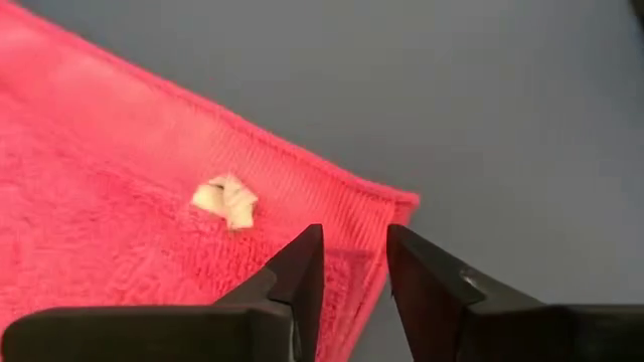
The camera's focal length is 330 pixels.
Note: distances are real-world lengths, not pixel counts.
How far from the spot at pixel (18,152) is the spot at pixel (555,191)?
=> 21.8 centimeters.
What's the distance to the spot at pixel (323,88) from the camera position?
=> 13.9 centimeters.
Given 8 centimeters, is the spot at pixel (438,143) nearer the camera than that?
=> No.
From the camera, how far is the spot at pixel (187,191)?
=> 12.2 centimeters.
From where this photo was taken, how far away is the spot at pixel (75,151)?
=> 12.0 centimeters.
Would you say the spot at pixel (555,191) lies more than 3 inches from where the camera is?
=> Yes.
